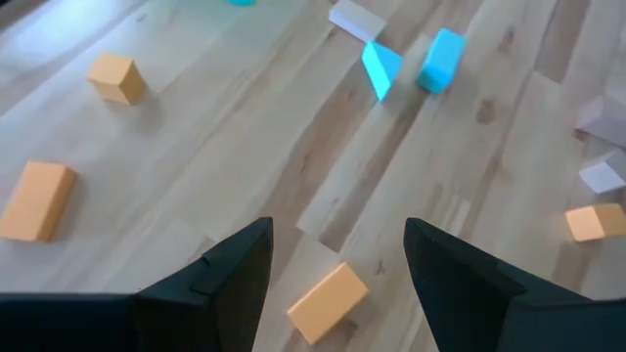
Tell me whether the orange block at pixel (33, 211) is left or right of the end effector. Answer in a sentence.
Aligning the TCP with the orange block at pixel (33, 211) requires a shift to the left.
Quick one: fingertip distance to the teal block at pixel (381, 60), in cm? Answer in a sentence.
Measured from the fingertips, the teal block at pixel (381, 60) is 25.6 cm away.
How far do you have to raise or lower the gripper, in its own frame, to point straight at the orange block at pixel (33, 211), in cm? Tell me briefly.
It's 4.9 cm down.
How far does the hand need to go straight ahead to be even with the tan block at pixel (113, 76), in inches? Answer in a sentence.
Moving straight along its axis, the tool tip reaches the level of the tan block at pixel (113, 76) after 7.3 in.
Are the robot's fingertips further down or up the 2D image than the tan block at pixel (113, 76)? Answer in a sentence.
The robot's fingertips are further down in the 2D image.
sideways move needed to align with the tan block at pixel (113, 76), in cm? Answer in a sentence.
Taken left-right from the claw, the tan block at pixel (113, 76) is located 18.3 cm to the left.
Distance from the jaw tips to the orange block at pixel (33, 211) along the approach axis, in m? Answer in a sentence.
Counting only the direction the gripper points, the orange block at pixel (33, 211) is ahead of the jaw tips by 0.118 m.
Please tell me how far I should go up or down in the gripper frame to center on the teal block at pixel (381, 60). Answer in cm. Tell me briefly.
Go 5.9 cm up.
